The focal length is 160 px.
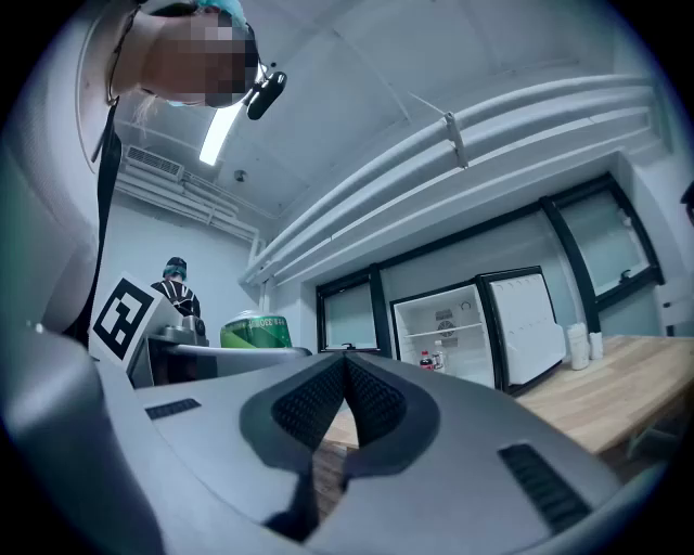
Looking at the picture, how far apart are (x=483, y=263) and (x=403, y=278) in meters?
0.70

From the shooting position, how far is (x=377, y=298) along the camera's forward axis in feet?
5.05

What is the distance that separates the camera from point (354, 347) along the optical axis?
65.29 inches

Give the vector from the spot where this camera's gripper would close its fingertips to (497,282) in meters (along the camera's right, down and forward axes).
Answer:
(0.561, -0.020, 0.377)

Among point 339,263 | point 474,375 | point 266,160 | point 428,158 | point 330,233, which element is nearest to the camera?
point 474,375

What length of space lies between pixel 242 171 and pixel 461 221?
2457mm

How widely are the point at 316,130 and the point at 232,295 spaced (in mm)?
2528

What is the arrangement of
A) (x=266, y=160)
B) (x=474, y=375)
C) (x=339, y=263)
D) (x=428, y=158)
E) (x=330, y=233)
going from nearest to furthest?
1. (x=474, y=375)
2. (x=428, y=158)
3. (x=330, y=233)
4. (x=339, y=263)
5. (x=266, y=160)

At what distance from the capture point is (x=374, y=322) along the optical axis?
1.49m

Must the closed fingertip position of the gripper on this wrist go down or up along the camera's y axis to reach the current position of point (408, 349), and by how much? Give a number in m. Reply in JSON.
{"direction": "down", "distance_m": 0.317}

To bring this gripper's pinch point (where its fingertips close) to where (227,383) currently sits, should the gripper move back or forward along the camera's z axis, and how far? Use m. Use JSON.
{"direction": "back", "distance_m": 0.052}

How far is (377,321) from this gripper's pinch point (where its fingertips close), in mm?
1445

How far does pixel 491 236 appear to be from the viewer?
106.3cm

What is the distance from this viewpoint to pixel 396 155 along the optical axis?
0.81 m

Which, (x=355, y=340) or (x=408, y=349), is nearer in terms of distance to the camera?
(x=408, y=349)

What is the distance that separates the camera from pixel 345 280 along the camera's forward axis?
192.8cm

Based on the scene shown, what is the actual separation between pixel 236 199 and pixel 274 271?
149.3 cm

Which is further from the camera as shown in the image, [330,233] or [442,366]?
[330,233]

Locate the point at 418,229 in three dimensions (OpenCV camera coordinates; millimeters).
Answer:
(540, -345, 1188)

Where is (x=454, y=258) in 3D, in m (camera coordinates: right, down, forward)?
(0.902, -0.128, 1.239)

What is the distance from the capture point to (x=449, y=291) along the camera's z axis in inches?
23.91

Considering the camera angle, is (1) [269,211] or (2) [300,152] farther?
(1) [269,211]

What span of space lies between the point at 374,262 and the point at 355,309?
565mm

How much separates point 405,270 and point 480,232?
0.76m

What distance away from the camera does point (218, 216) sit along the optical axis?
1.96 metres

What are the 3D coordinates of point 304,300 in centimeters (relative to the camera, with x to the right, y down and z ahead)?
(-55.6, 34.2, 199.5)

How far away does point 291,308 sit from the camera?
6.733 feet
